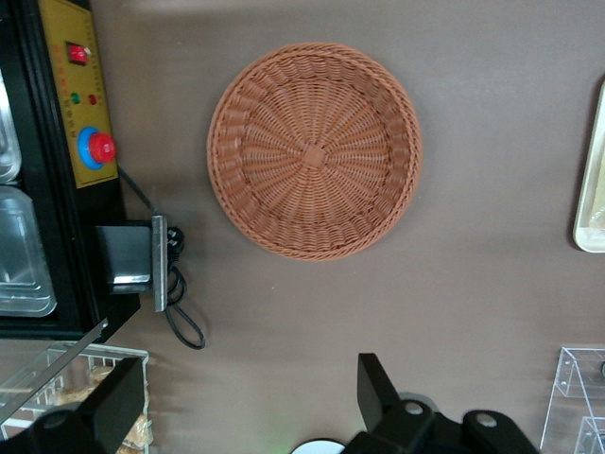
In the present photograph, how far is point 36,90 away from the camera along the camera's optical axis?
42.2 centimetres

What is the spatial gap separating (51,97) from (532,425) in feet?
2.981

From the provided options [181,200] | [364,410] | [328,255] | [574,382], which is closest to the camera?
[364,410]

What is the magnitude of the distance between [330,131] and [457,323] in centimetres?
38.2

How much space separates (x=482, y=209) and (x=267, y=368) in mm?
457

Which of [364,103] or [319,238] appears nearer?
[364,103]

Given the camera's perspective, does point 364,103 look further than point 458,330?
No

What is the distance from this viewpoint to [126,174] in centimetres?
58.0

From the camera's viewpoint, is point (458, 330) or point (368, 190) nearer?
point (368, 190)

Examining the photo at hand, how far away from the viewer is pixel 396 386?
2.173 feet

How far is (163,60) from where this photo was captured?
20.79 inches

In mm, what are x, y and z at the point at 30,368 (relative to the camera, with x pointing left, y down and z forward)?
(516, 256, 685)

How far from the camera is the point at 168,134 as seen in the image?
55.9 centimetres

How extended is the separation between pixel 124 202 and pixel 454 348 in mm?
608

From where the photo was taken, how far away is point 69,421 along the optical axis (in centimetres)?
10.2

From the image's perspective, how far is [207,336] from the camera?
0.662 m

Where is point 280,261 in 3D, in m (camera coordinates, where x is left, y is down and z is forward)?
(0.041, 0.049, 0.607)

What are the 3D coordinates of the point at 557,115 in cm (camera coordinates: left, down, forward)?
(-35.3, -16.3, 51.1)

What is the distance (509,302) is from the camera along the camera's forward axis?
598mm

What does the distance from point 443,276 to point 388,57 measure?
344mm

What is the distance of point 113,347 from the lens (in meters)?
0.680

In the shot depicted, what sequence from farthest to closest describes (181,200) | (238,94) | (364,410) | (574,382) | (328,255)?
1. (574,382)
2. (181,200)
3. (328,255)
4. (238,94)
5. (364,410)

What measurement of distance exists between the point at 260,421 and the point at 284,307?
25.5 cm
